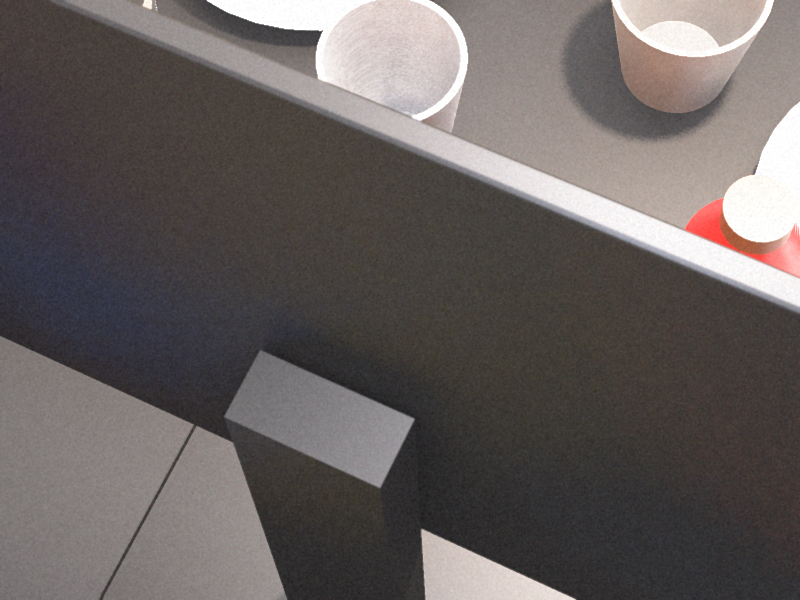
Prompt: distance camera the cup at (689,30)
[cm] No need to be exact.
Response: 96

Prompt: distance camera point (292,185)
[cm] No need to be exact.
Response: 48

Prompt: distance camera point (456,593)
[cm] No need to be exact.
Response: 85

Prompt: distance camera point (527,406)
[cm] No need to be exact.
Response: 54

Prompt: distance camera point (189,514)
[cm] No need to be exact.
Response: 87

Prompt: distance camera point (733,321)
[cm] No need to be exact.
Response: 43

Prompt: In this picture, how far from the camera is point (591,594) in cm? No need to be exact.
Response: 69

